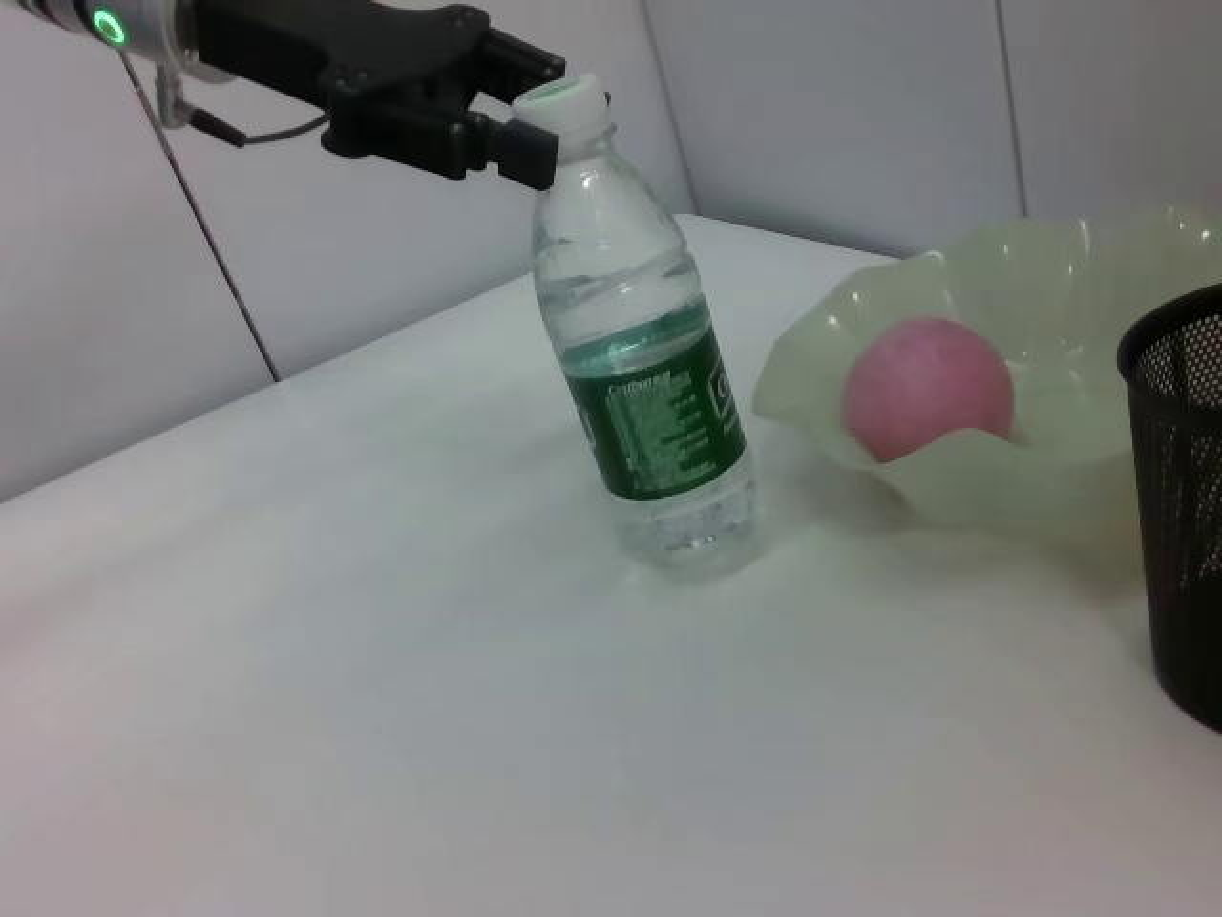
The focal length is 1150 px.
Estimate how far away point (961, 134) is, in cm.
62.6
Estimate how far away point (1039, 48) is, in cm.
54.7
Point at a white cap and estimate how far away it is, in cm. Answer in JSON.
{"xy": [569, 109], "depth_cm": 39.7}
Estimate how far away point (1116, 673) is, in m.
0.347
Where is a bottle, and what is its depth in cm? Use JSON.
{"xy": [617, 277], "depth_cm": 41.5}
